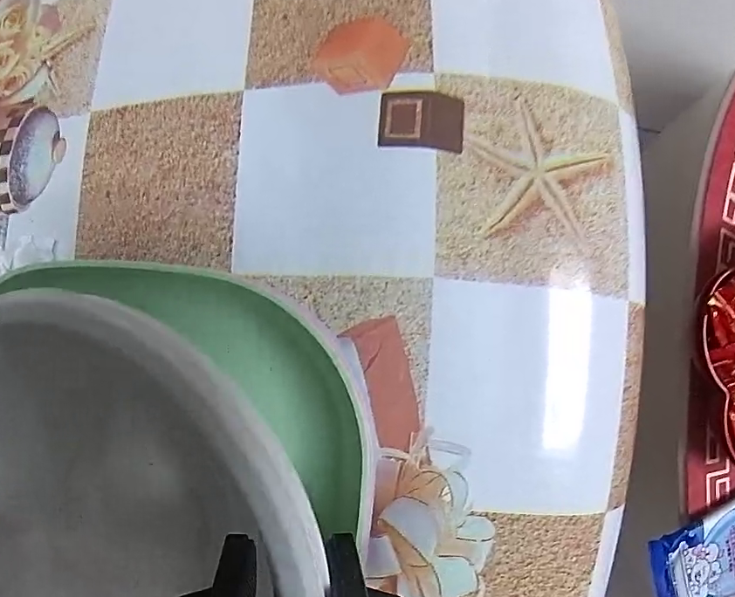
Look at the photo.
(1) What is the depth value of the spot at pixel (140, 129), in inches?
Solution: 6.9 inches.
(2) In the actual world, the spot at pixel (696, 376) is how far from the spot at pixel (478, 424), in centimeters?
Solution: 27.1 centimeters.
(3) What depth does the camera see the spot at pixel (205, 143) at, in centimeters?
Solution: 17.2 centimeters.
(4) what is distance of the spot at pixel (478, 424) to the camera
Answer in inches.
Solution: 5.9 inches.
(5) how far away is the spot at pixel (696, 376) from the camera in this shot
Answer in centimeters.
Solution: 32.9 centimeters.
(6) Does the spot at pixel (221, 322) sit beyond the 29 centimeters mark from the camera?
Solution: No.
